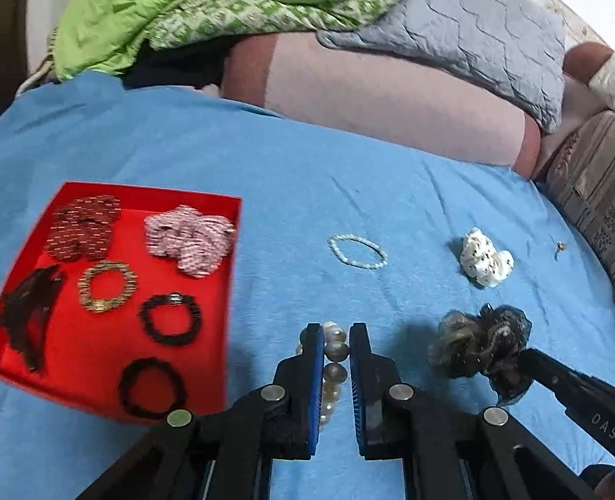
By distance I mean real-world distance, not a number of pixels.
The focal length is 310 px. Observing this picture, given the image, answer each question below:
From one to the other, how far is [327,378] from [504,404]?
188 mm

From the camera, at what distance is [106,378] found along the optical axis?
19.5 centimetres

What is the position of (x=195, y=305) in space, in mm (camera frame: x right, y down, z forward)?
(-100, 48, 258)

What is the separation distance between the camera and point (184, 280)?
0.28 metres

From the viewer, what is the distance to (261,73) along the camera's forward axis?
53.7cm

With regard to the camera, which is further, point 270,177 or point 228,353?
point 270,177

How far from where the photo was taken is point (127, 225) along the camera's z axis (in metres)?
0.30

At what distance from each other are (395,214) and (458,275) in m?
0.12

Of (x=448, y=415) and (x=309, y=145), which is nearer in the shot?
(x=448, y=415)

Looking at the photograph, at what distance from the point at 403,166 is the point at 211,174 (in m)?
0.34

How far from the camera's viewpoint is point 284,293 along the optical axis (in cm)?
29.8

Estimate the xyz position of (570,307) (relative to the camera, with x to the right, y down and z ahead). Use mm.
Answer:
(436, 96, 364)

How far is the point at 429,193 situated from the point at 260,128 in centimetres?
31.9

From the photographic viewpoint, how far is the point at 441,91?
55.7 cm

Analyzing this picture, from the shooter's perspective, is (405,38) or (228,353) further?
(405,38)

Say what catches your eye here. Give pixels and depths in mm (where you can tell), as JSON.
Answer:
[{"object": "small pale bead bracelet", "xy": [357, 250]}, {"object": "shallow red square tray", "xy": [228, 269]}, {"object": "white spotted scrunchie", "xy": [485, 260], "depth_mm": 343}]

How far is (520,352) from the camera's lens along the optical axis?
0.18 m

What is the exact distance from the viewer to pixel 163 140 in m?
0.43
